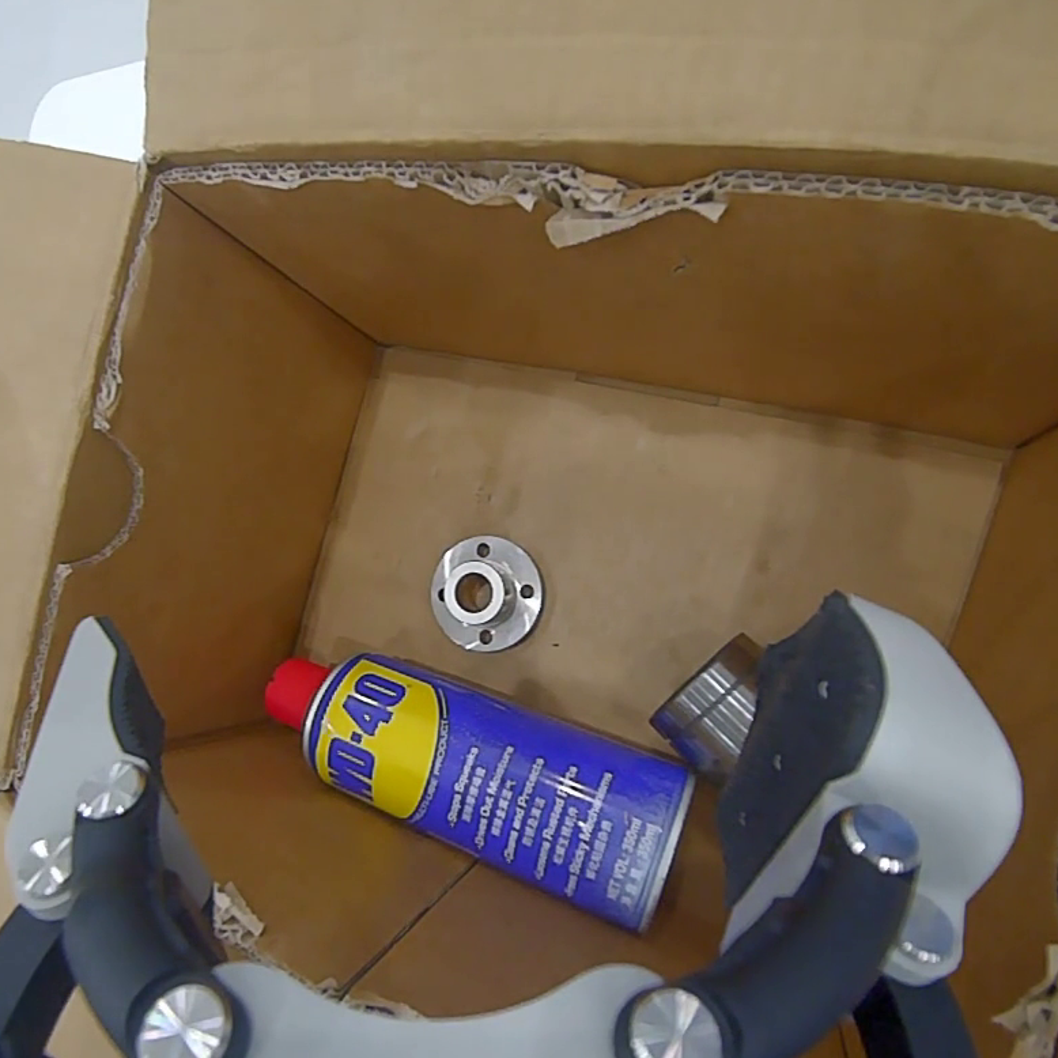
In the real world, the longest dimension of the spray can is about 16 centimetres.
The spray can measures 6 centimetres across.
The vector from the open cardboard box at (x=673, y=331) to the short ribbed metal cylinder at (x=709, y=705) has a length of 14 centimetres.
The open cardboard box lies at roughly 22 centimetres from the camera.
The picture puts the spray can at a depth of 25 centimetres.
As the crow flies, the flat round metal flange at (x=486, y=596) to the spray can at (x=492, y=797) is 11 centimetres.
